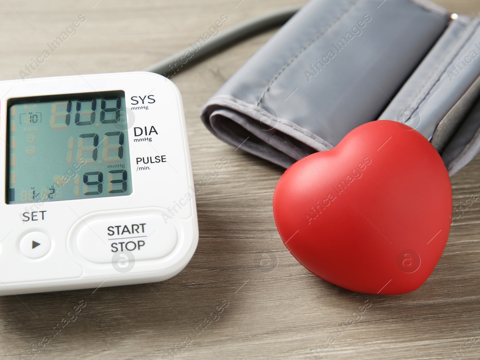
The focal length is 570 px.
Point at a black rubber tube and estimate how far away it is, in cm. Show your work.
Location: (222, 41)
Edges: (144, 71), (298, 8)
Size in the image = √((298 − 144)² + (71 − 8)²) = 166 px
True size ≈ 10.2 cm
Depth = focal length × true size ÷ size in the image = 570 × 10.2 ÷ 166 = 35.0 cm
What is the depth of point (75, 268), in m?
0.25
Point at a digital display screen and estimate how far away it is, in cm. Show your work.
Location: (67, 148)
Edges: (6, 161), (126, 135)
Size in the image = √((126 − 6)² + (161 − 135)²) = 123 px
True size ≈ 5.8 cm
Depth = focal length × true size ÷ size in the image = 570 × 5.8 ÷ 123 = 26.9 cm
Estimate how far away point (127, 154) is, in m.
0.27
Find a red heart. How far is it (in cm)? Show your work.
Location: (367, 209)
Edges: (282, 236), (449, 185)
Size in the image = √((449 − 282)² + (236 − 185)²) = 175 px
True size ≈ 7.7 cm
Depth = focal length × true size ÷ size in the image = 570 × 7.7 ÷ 175 = 25.1 cm
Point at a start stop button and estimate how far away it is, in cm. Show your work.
Location: (125, 237)
Edges: (76, 239), (176, 235)
Size in the image = √((176 − 76)² + (239 − 235)²) = 100 px
True size ≈ 4.5 cm
Depth = focal length × true size ÷ size in the image = 570 × 4.5 ÷ 100 = 25.6 cm
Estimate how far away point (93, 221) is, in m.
0.26
